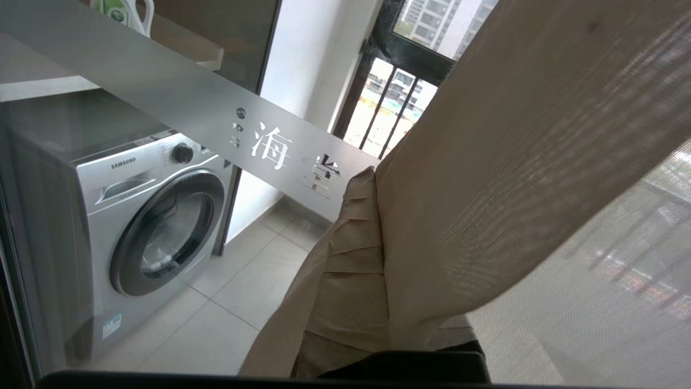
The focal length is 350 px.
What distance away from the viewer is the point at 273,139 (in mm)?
301

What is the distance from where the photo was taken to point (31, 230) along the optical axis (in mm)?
680

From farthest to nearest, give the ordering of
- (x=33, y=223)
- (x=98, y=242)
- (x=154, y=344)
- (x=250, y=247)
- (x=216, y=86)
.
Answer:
1. (x=250, y=247)
2. (x=154, y=344)
3. (x=98, y=242)
4. (x=33, y=223)
5. (x=216, y=86)

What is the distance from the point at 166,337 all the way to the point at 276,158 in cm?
135.5

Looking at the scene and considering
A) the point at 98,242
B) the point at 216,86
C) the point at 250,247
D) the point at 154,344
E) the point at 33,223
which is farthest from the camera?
the point at 250,247

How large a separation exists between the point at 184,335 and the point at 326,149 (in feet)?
4.56

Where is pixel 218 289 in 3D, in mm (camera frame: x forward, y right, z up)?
(1588, -597, -413)

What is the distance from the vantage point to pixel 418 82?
1747 millimetres

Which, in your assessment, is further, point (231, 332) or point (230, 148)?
point (231, 332)

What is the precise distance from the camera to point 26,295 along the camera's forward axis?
69.1cm

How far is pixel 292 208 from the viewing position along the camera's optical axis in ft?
7.27

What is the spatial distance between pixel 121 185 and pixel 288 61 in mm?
787

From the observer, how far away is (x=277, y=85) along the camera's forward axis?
1.41 m

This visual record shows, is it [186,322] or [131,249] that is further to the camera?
[186,322]

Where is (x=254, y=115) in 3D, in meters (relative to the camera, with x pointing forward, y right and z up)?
(0.303, -0.083, 0.073)

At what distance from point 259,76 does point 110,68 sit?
0.98 metres

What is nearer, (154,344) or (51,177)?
(51,177)

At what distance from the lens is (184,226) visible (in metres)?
1.25

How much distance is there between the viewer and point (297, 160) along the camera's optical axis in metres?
0.29

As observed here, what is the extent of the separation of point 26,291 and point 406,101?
161.6cm

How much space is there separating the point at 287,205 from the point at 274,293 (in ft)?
2.21

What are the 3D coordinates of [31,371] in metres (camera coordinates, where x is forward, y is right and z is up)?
(0.799, -0.731, -0.393)

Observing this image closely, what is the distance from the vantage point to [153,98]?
1.073 feet
